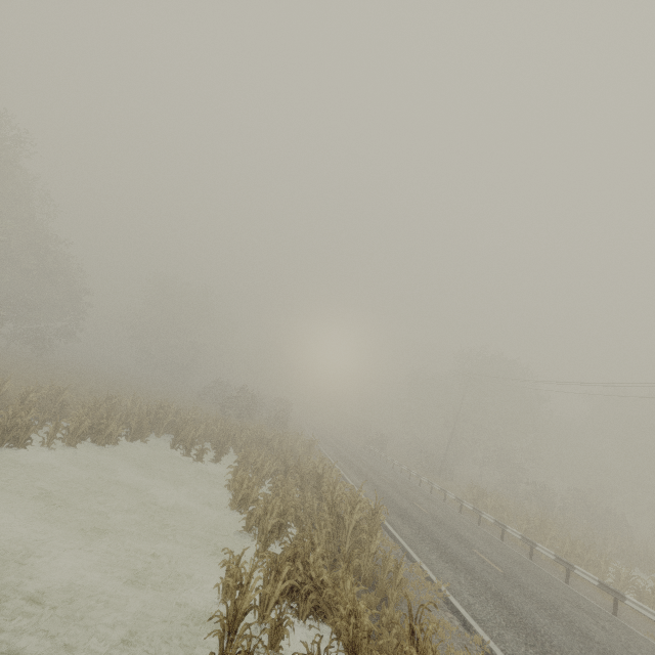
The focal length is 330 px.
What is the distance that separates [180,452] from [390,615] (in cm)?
1490

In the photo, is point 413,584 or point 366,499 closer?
point 413,584

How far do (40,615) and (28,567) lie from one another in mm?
1645

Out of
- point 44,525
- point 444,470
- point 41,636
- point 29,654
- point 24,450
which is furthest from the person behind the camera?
point 444,470

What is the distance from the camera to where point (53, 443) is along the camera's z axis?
1430cm

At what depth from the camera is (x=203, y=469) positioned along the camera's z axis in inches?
688

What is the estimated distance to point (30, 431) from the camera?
39.8 feet

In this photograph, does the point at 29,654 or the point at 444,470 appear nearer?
the point at 29,654

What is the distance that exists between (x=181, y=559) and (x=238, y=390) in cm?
2619

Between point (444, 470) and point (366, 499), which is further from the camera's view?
point (444, 470)

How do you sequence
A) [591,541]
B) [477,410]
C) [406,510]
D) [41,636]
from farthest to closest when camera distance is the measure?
[477,410]
[591,541]
[406,510]
[41,636]

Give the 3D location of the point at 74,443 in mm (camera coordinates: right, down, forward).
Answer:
(-10605, 4863, 13711)

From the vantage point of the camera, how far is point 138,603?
23.5ft

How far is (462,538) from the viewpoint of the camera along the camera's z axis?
15.1 m

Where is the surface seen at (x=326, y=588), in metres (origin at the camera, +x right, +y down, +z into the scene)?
(-0.01, 5.52, 6.91)

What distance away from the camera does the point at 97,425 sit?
1504 centimetres

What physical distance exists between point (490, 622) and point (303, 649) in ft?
16.8

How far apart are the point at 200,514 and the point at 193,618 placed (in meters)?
5.50
